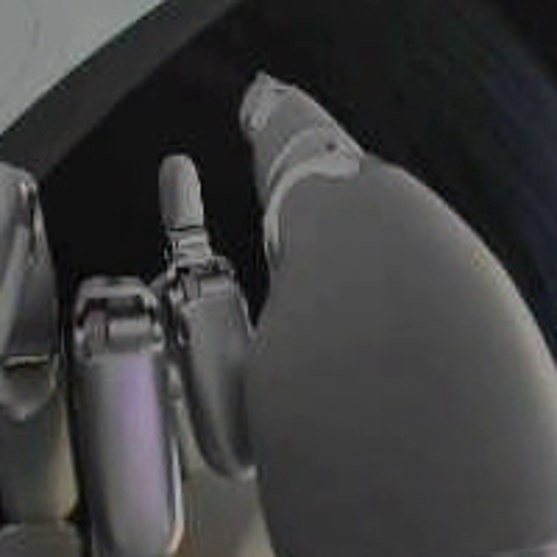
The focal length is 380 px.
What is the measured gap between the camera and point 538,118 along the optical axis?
1.565 metres

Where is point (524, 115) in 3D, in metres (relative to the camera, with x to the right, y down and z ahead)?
(1.186, -0.608, 1.494)

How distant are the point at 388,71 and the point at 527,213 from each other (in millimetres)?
679

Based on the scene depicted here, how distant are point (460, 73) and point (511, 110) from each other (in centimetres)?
33.3

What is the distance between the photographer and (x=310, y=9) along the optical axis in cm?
104.3

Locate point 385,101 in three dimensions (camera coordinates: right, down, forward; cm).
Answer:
(32.4, -42.5, 105.0)

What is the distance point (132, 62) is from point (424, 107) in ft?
3.548

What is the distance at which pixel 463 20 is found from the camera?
5.093 ft

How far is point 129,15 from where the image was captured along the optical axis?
233 mm

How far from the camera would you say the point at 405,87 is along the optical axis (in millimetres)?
1117

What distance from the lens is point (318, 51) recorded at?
0.990 meters

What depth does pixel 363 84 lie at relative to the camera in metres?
1.027

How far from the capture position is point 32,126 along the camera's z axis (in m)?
0.212

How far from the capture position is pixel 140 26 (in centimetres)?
26.6

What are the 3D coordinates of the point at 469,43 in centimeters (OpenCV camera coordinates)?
(90.2, -87.5, 148.3)
